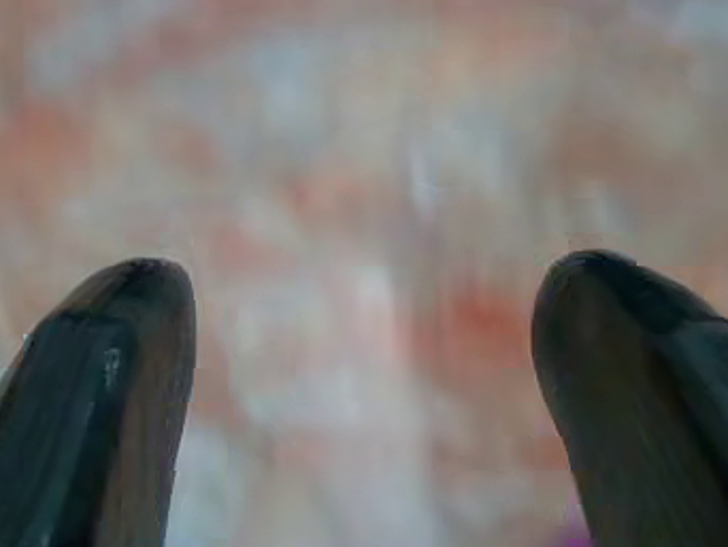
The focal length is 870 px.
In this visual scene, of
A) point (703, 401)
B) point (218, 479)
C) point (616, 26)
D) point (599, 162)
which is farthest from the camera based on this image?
point (616, 26)

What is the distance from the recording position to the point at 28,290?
0.266m

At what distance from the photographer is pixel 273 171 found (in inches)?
12.94

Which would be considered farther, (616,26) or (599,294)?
(616,26)

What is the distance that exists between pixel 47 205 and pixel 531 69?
0.240 m

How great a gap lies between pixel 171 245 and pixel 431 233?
0.096m

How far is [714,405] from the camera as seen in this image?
69 millimetres

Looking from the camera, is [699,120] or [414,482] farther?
[699,120]

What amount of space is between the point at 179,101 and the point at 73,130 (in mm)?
47

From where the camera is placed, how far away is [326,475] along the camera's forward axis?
9.65 inches

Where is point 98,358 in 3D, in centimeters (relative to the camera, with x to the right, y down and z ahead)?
(-2.1, 0.7, 6.8)

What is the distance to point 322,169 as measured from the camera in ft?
1.101

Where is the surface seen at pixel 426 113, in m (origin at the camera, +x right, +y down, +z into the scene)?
(0.027, -0.069, 0.376)

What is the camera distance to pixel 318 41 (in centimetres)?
39.7

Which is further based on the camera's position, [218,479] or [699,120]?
[699,120]

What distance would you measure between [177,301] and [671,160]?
33.9 cm

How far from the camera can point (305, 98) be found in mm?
365

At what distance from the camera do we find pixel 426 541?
238mm

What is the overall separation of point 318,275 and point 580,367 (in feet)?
0.675

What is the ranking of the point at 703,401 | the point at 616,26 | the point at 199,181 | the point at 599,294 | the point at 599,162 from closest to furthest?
the point at 703,401
the point at 599,294
the point at 199,181
the point at 599,162
the point at 616,26

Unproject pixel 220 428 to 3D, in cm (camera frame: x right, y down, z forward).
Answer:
(-4.1, 4.4, 24.8)

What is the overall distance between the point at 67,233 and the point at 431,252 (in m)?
0.128

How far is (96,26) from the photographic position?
0.370 m
